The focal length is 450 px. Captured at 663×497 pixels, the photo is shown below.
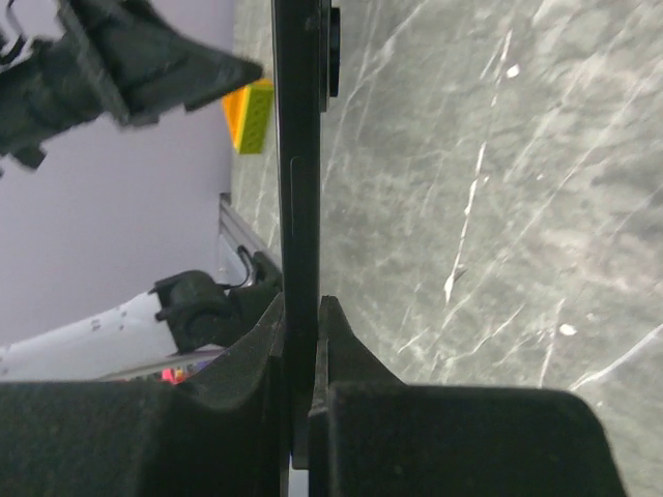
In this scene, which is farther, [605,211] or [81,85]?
[81,85]

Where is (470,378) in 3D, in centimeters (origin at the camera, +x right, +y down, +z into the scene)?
(9.3, 8.7, 30.1)

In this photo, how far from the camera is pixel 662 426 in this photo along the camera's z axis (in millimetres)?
199

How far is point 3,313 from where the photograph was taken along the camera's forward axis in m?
0.684

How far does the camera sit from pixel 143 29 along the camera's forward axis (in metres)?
0.273

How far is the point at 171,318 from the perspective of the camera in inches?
18.45

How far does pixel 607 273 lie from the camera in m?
0.213

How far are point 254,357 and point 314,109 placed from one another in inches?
1.94

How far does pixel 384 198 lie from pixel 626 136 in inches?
7.35

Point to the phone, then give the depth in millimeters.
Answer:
(297, 156), 85 millimeters

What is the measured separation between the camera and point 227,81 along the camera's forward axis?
0.957ft

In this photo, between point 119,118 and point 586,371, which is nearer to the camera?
point 586,371

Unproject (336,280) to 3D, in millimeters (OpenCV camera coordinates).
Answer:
(5, 32, 451)

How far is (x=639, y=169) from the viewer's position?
196 millimetres

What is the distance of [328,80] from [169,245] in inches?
29.20

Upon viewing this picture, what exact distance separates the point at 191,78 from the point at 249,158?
353 millimetres

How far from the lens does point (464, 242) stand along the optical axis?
0.960 ft

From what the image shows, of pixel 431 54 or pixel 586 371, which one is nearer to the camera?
pixel 586 371
